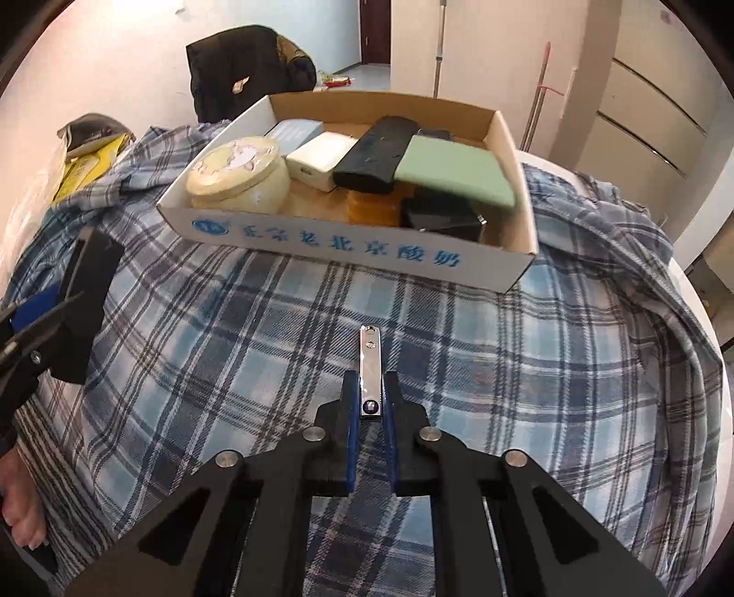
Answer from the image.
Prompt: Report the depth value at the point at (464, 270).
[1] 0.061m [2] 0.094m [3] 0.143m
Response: 3

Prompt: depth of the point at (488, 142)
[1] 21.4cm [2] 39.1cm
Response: 1

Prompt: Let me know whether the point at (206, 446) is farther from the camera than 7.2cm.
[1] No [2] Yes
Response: 2

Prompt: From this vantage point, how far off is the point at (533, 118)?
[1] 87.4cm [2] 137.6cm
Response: 1

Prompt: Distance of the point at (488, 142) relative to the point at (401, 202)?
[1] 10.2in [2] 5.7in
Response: 2

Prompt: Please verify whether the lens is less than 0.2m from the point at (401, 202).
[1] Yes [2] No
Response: 1

